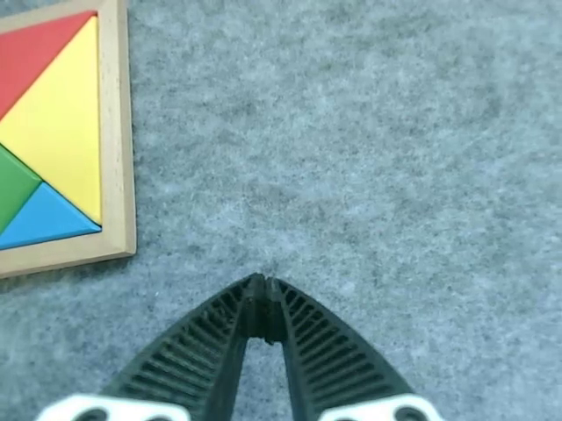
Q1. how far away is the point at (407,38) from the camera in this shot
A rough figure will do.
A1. ~6 inches

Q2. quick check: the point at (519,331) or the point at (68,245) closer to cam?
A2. the point at (519,331)

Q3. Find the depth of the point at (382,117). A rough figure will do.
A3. ~6 inches

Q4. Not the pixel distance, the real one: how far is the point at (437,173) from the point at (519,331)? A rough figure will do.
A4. ~2 inches

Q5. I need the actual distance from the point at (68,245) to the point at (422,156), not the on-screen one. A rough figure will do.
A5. ~5 inches

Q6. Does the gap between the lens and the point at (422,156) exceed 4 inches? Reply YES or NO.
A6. YES

